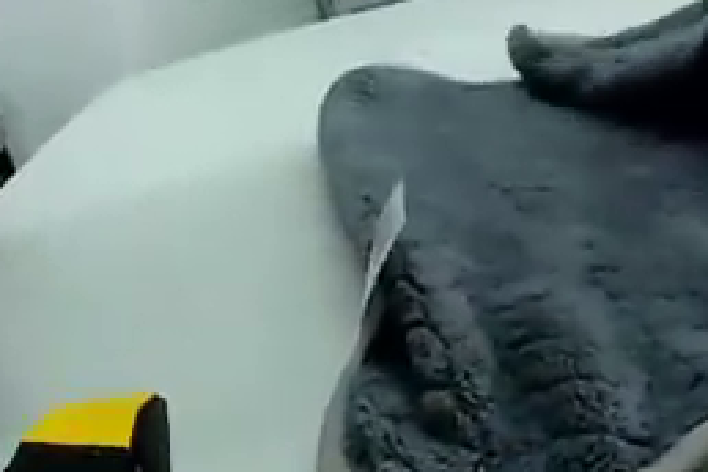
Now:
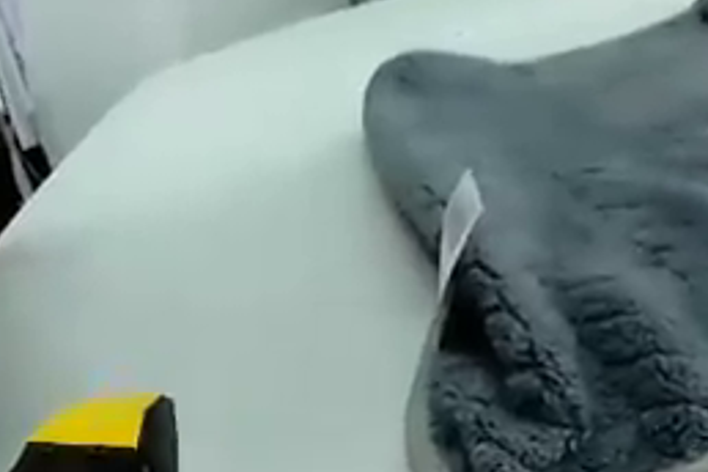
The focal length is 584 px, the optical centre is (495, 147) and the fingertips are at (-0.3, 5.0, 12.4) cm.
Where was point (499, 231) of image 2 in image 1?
[433, 246]
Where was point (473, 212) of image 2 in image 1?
[398, 224]
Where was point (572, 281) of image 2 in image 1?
[502, 301]
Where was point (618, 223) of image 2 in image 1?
[557, 243]
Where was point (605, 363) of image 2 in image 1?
[523, 388]
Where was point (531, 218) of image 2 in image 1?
[468, 235]
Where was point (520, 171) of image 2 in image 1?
[464, 188]
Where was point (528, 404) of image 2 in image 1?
[439, 424]
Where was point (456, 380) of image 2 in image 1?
[371, 394]
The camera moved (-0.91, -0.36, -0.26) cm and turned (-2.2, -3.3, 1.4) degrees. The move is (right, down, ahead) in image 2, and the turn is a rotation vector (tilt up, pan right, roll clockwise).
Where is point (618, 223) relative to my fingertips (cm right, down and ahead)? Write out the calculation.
In image 1: (557, 243)
Lens distortion: too large to triangulate
Depth ≈ 21.6 cm
Right of the camera ≈ 4.7 cm
Down from the camera ≈ 2.9 cm
Offset = (right, down, depth) - fingertips = (4.7, 2.9, 21.6) - (-0.3, 5.0, 12.4) = (5.0, -2.1, 9.2) cm
Between the fingers? no
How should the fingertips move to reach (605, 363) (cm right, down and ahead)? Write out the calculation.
In image 1: (523, 388)
Lens distortion: too large to triangulate
Depth ≈ 14.5 cm
Right of the camera ≈ 2.9 cm
Down from the camera ≈ 5.7 cm
Offset = (right, down, depth) - fingertips = (2.9, 5.7, 14.5) - (-0.3, 5.0, 12.4) = (3.2, 0.7, 2.1) cm
Between the fingers? no
